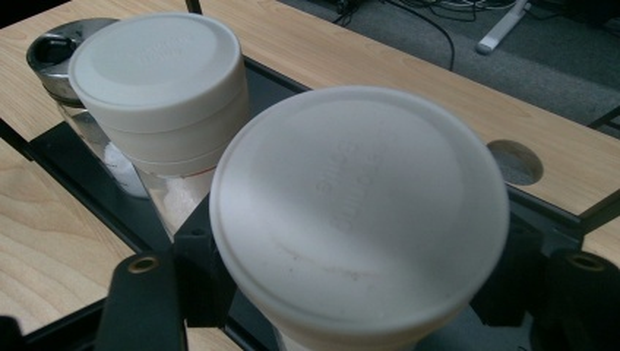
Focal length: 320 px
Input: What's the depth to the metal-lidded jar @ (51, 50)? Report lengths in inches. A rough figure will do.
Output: Depth: 6in.
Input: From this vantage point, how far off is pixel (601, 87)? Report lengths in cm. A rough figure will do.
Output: 147cm.
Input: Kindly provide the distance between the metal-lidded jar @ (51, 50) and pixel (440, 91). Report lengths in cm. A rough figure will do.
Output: Looks like 32cm.
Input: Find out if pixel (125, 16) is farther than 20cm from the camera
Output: Yes
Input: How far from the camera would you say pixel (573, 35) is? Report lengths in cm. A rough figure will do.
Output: Estimated at 171cm.
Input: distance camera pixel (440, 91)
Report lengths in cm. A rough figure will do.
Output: I'd estimate 34cm.
